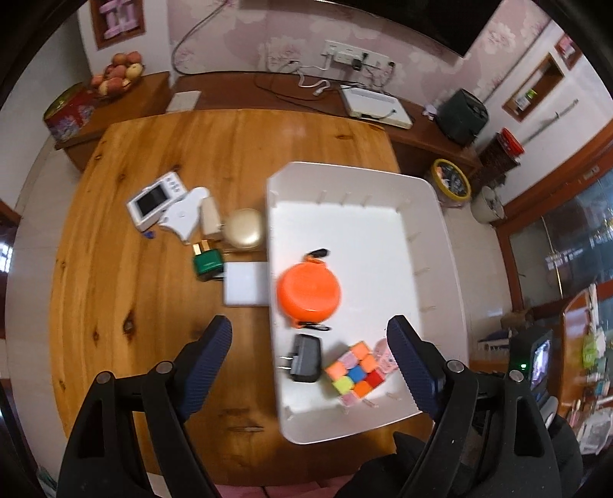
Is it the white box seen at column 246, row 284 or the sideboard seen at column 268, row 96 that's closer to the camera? When the white box seen at column 246, row 284 and the sideboard seen at column 268, row 96 are compared by distance to the camera, the closer is the white box.
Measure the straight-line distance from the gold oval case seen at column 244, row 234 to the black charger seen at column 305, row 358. The distance from the gold oval case seen at column 244, row 234 to the black charger seen at column 305, row 358 is 16.5 centimeters.
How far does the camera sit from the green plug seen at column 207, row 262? The scene depth at the green plug seen at column 207, row 262 is 26.2 centimeters.
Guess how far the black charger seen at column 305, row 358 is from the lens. Looking through the camera, the black charger seen at column 305, row 358 is about 25.9 centimeters away.
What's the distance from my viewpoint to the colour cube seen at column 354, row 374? Relative to the camera, the colour cube seen at column 354, row 374 sits at a depth of 23.4 centimeters.
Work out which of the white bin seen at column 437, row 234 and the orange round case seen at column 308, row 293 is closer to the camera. Looking at the white bin seen at column 437, row 234 and the orange round case seen at column 308, row 293, what sits nearer the lens is the orange round case.
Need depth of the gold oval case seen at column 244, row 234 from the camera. Looking through the camera, the gold oval case seen at column 244, row 234 is about 27.6 centimeters away.
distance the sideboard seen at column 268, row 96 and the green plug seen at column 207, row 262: The estimated distance from the green plug seen at column 207, row 262 to the sideboard seen at column 268, row 96 is 92.4 centimeters.
